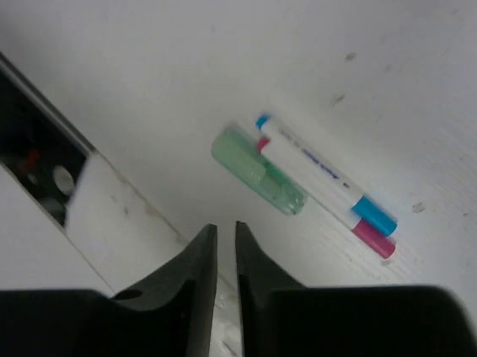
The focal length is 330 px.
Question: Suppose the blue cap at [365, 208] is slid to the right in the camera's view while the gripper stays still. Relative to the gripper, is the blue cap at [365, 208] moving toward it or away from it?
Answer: away from it

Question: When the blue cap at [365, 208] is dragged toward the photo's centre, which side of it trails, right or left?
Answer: right

